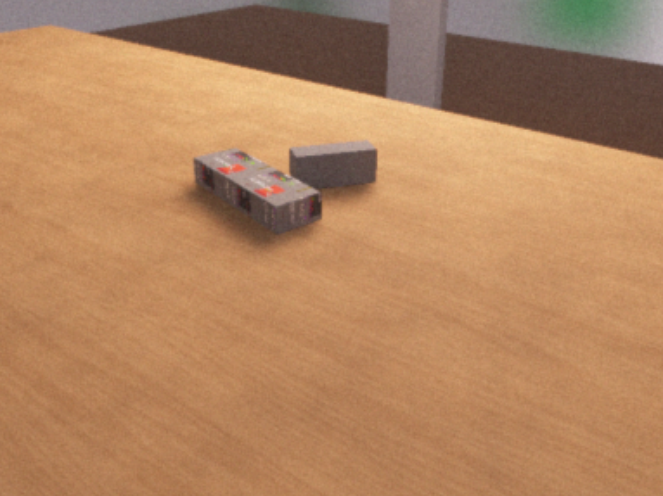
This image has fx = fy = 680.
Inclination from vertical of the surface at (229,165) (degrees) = 90
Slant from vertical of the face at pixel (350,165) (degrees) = 0
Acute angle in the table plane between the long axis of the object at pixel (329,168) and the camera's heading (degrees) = 74
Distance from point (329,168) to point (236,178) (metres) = 0.081
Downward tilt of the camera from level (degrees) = 29
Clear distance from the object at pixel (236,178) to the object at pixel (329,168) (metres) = 0.015
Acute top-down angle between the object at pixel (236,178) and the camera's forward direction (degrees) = 38
